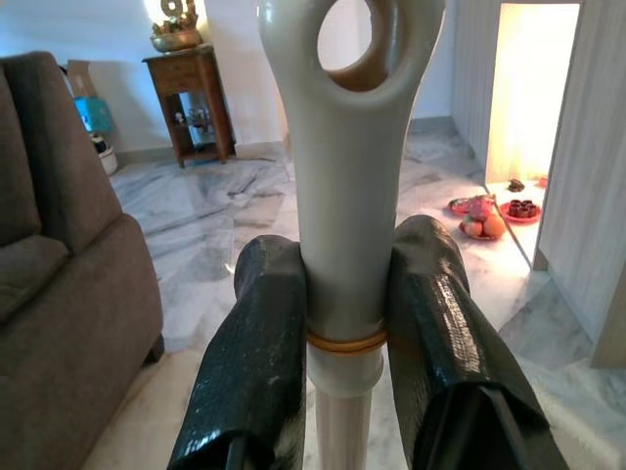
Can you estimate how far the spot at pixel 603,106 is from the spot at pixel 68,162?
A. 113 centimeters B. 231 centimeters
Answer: A
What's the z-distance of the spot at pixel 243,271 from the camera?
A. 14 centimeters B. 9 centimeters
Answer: B
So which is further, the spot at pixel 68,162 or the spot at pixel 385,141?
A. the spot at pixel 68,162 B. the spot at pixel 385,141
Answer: A
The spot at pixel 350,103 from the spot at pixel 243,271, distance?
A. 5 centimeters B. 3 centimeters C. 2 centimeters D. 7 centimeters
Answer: A
